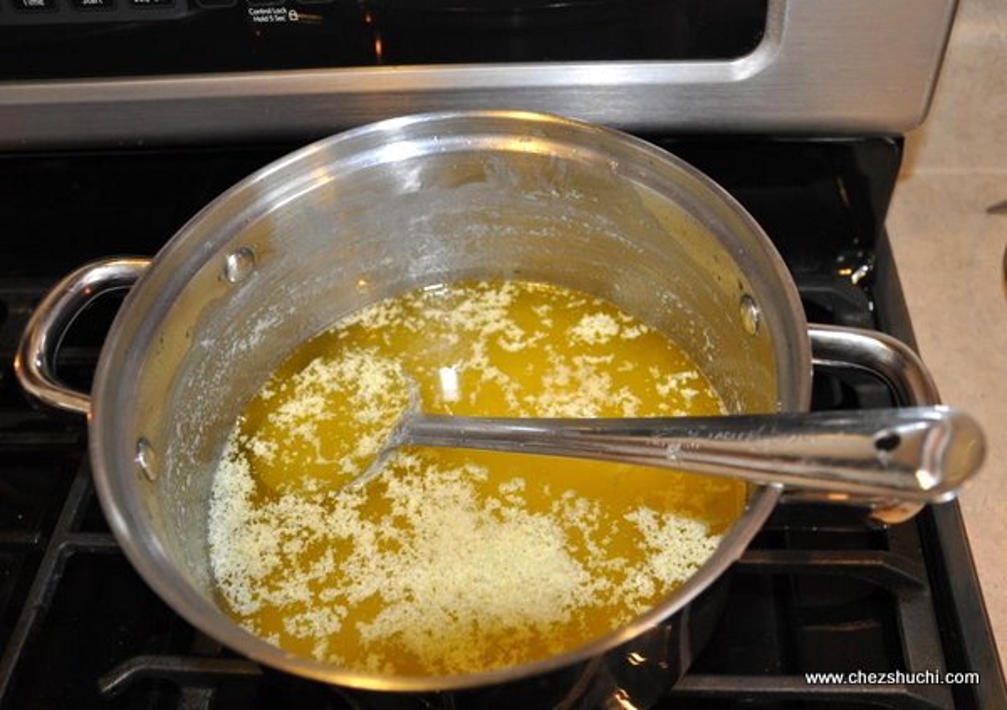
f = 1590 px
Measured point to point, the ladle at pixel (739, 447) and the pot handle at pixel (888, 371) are 6.7cm apart.
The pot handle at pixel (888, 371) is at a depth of 57.5cm.
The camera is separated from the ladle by 55.2cm.
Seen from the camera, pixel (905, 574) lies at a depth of 60.7cm.
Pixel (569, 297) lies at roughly 78.0cm from the camera.
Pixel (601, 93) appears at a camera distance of 67.0cm.
